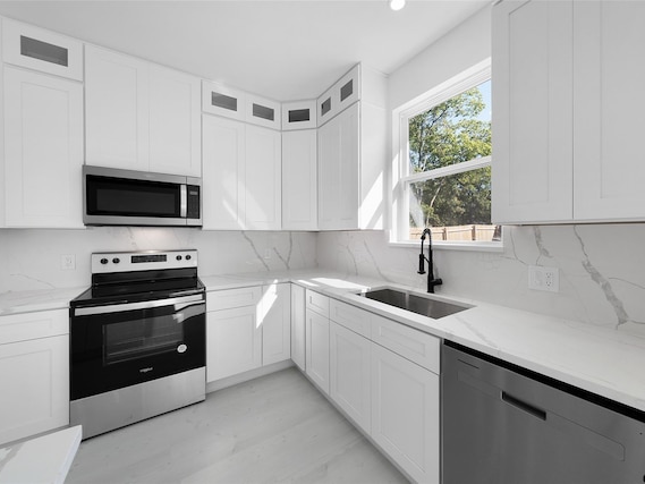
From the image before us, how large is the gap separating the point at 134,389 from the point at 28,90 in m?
2.12

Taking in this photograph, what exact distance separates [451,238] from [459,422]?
1.19 meters

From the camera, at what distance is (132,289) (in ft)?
7.29

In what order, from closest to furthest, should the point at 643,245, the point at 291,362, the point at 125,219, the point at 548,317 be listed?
the point at 643,245 < the point at 548,317 < the point at 125,219 < the point at 291,362

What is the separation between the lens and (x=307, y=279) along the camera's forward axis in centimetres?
269

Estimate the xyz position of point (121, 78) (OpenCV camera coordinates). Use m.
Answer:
(-1.51, -1.24, 2.21)

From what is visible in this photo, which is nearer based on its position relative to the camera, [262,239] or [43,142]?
[43,142]

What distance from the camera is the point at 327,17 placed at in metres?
1.78

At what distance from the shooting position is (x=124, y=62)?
86.9 inches

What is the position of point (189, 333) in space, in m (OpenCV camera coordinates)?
(-1.02, 0.71, 2.23)

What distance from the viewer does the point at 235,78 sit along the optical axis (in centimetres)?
253

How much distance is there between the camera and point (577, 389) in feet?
2.87

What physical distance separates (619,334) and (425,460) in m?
1.04

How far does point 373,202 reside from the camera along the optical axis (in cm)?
237

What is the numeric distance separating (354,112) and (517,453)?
2323 millimetres

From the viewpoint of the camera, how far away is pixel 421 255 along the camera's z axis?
6.39ft

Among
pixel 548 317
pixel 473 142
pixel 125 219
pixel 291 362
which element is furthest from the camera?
pixel 291 362

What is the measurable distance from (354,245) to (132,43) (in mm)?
2387

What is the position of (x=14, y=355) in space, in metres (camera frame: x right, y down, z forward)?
(-1.81, 0.67, 1.75)

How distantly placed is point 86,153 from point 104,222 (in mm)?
505

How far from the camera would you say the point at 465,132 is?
1925 mm

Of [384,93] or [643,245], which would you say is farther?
[384,93]

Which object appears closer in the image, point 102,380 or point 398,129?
point 102,380
